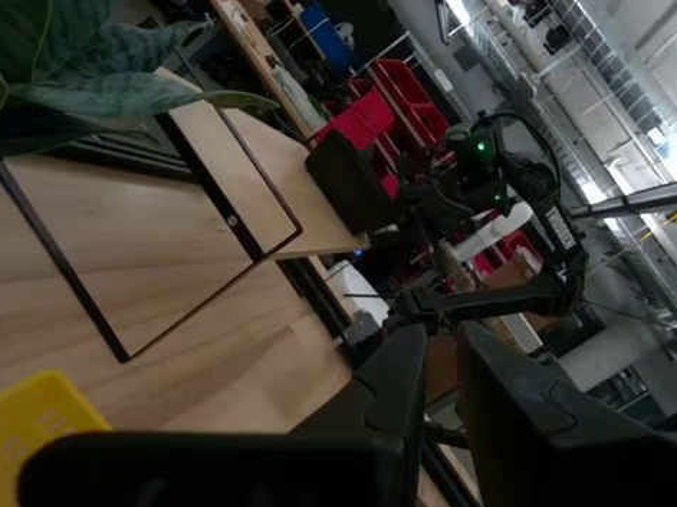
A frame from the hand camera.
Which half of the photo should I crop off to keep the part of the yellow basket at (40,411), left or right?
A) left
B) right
B
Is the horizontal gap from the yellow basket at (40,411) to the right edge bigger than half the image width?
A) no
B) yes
B
